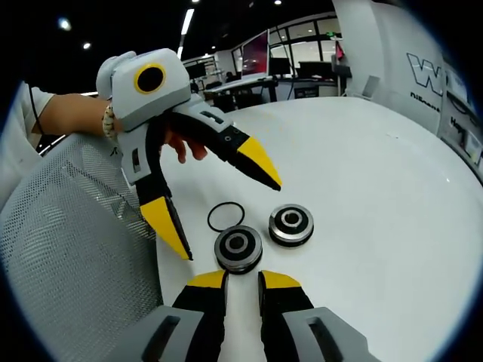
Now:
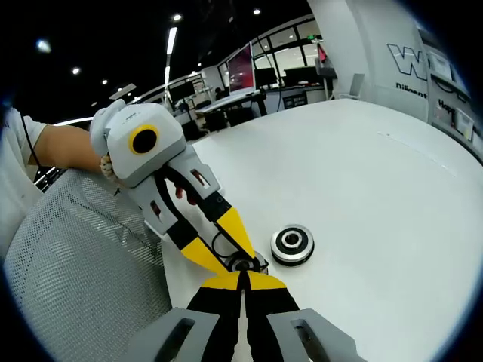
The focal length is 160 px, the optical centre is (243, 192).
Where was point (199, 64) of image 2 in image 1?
[213, 47]
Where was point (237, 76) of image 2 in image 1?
[250, 61]
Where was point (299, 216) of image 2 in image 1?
[300, 198]
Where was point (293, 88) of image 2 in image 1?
[306, 81]
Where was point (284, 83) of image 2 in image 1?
[298, 74]
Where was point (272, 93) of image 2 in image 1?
[284, 82]
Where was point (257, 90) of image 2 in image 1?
[270, 76]
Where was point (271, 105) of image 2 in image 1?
[281, 94]
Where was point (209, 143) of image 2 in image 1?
hidden
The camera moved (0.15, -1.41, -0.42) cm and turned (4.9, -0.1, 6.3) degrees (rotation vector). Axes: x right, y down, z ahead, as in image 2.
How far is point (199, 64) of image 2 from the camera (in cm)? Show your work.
Same point in image 1: (213, 47)
Lens distortion: too large to triangulate
Depth by eye ≈ 326.0 cm
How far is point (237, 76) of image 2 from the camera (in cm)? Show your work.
Same point in image 1: (250, 61)
Lens distortion: too large to triangulate
Depth by eye ≈ 63.5 cm
